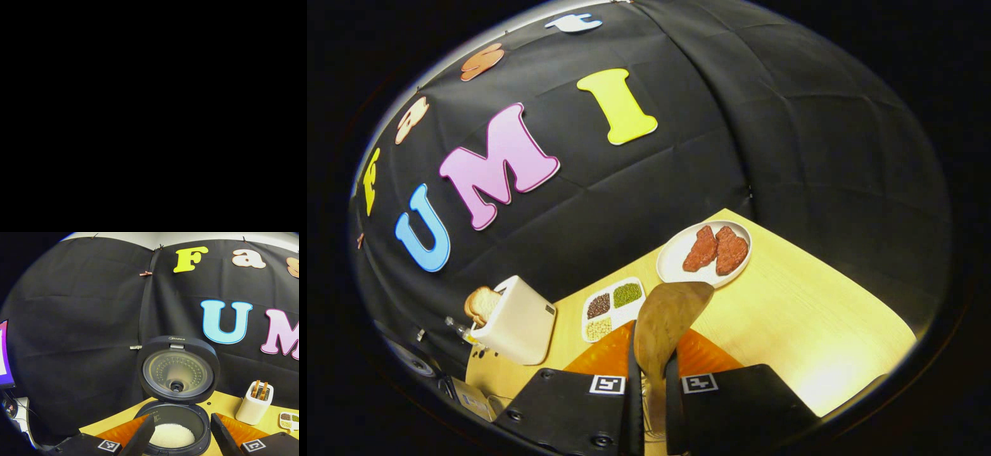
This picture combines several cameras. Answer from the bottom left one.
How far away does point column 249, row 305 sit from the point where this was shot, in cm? 54.8 cm
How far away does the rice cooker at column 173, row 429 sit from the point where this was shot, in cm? 34.8 cm
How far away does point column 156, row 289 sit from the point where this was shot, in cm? 99.3 cm
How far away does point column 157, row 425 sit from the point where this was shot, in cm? 37.1 cm
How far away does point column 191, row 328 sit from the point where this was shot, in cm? 83.2 cm
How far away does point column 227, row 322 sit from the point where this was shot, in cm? 65.5 cm
